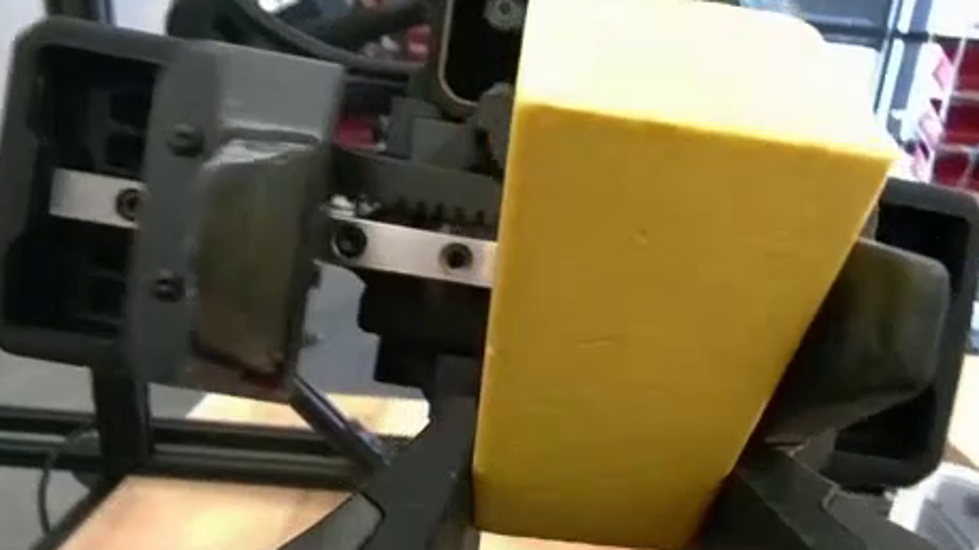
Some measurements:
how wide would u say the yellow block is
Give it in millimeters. 31 millimetres
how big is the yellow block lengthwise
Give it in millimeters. 67 millimetres
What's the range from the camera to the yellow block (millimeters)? 59 millimetres
